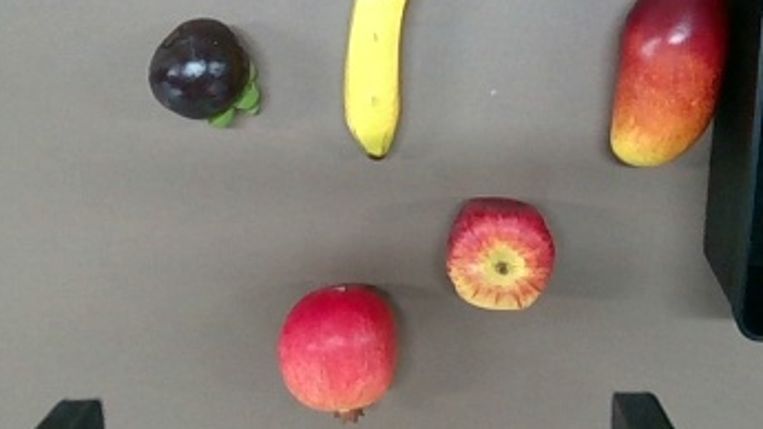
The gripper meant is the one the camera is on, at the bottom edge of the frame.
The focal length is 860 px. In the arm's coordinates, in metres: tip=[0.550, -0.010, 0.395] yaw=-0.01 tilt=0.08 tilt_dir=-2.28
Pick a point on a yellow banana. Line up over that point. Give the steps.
Yellow banana: at (392, 7)
Going straight down, the gripper lands at: (434, 94)
Offset right in the image ≈ -0.023 m
Offset up in the image ≈ 0.059 m
Image right, in the arm's axes = (cos(yaw), sin(yaw)) = (cos(-0.01), sin(-0.01)) = (1.000, -0.010)
Image up, in the arm's axes = (-sin(yaw), cos(yaw)) = (0.010, 1.000)
Move = offset right · image right + offset up · image up = -0.023 · (1.000, -0.010) + 0.059 · (0.010, 1.000) = (-0.022, 0.059) m
Target = tip + move = (0.550, -0.010) + (-0.022, 0.059) = (0.528, 0.049) m
Distance to move = √((-0.022)² + 0.059²) = 0.063 m
Lined up already (within 0.02 m)? 0.063 ≥ 0.02, so no
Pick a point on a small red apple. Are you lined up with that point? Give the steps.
Small red apple: at (500, 253)
Going straight down, the gripper lands at: (434, 94)
Offset right in the image ≈ 0.040 m
Offset up in the image ≈ -0.088 m
Image right, in the arm's axes = (cos(yaw), sin(yaw)) = (cos(-0.01), sin(-0.01)) = (1.000, -0.010)
Image up, in the arm's axes = (-sin(yaw), cos(yaw)) = (0.010, 1.000)
Move = offset right · image right + offset up · image up = 0.040 · (1.000, -0.010) + (-0.088) · (0.010, 1.000) = (0.039, -0.088) m
Target = tip + move = (0.550, -0.010) + (0.039, -0.088) = (0.589, -0.098) m
Distance to move = √(0.039² + (-0.088)²) = 0.096 m
Lined up (within 0.02 m)? 0.096 ≥ 0.02, so no
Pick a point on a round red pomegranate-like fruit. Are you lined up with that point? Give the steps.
Round red pomegranate-like fruit: at (339, 348)
Going straight down, the gripper lands at: (434, 94)
Offset right in the image ≈ -0.059 m
Offset up in the image ≈ -0.146 m
Image right, in the arm's axes = (cos(yaw), sin(yaw)) = (cos(-0.01), sin(-0.01)) = (1.000, -0.010)
Image up, in the arm's axes = (-sin(yaw), cos(yaw)) = (0.010, 1.000)
Move = offset right · image right + offset up · image up = -0.059 · (1.000, -0.010) + (-0.146) · (0.010, 1.000) = (-0.060, -0.145) m
Target = tip + move = (0.550, -0.010) + (-0.060, -0.145) = (0.490, -0.155) m
Distance to move = √((-0.060)² + (-0.145)²) = 0.157 m
Lined up (within 0.02 m)? 0.157 ≥ 0.02, so no
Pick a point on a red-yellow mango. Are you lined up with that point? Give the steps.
Red-yellow mango: at (669, 69)
Going straight down, the gripper lands at: (434, 94)
Offset right in the image ≈ 0.139 m
Offset up in the image ≈ 0.020 m
Image right, in the arm's axes = (cos(yaw), sin(yaw)) = (cos(-0.01), sin(-0.01)) = (1.000, -0.010)
Image up, in the arm's axes = (-sin(yaw), cos(yaw)) = (0.010, 1.000)
Move = offset right · image right + offset up · image up = 0.139 · (1.000, -0.010) + 0.020 · (0.010, 1.000) = (0.139, 0.019) m
Target = tip + move = (0.550, -0.010) + (0.139, 0.019) = (0.689, 0.009) m
Distance to move = √(0.139² + 0.019²) = 0.140 m
Lined up (within 0.02 m)? 0.140 ≥ 0.02, so no
